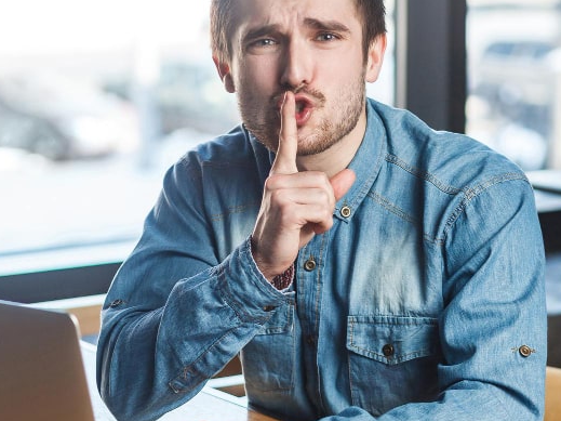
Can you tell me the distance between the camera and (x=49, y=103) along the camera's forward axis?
2940 millimetres

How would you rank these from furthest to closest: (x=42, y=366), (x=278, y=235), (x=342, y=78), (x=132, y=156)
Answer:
1. (x=132, y=156)
2. (x=342, y=78)
3. (x=278, y=235)
4. (x=42, y=366)

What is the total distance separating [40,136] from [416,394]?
1.42m

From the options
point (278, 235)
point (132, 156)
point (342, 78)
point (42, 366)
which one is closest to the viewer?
point (42, 366)

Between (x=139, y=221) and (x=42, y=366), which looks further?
(x=139, y=221)

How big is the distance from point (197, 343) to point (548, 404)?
0.68 m

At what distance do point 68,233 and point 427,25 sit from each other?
104 cm

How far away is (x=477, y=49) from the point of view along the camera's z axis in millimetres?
3484

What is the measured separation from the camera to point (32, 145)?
2954 mm

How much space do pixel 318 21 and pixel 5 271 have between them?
142 cm

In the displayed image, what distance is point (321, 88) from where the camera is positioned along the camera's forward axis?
1745 mm

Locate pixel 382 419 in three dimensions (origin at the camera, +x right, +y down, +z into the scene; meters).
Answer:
(0.12, 0.24, 1.53)

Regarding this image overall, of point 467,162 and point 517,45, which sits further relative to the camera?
point 517,45

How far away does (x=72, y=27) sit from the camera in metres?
2.95

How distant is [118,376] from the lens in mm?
1694

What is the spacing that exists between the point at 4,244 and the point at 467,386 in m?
1.65

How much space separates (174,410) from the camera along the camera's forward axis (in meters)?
1.77

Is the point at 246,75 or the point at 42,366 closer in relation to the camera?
the point at 42,366

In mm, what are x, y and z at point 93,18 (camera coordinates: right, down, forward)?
(-409, -418, 2972)

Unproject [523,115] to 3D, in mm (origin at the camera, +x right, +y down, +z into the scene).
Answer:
(637, -249, 3578)

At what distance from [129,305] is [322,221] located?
41 centimetres

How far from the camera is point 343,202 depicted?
1.81 m

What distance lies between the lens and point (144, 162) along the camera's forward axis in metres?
3.08
